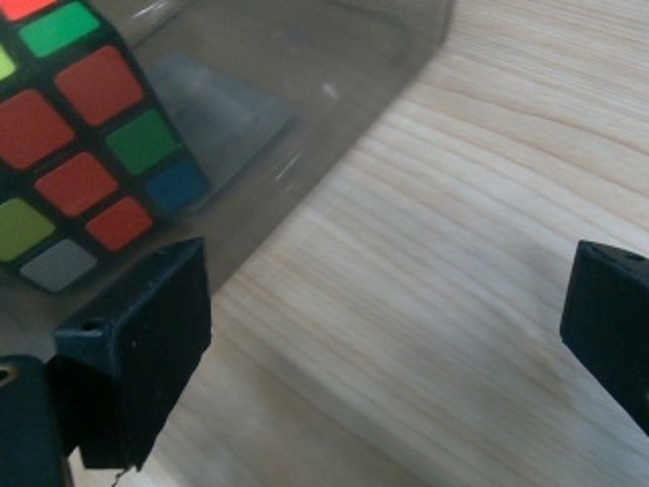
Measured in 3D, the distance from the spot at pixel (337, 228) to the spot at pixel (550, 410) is 7 cm.
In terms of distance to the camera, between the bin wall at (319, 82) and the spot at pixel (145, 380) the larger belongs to the bin wall at (319, 82).
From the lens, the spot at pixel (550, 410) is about 10 cm away.
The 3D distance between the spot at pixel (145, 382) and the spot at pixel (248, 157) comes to 10 cm.
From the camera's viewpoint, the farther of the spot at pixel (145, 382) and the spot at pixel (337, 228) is the spot at pixel (337, 228).
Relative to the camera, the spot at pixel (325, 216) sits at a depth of 14 cm.
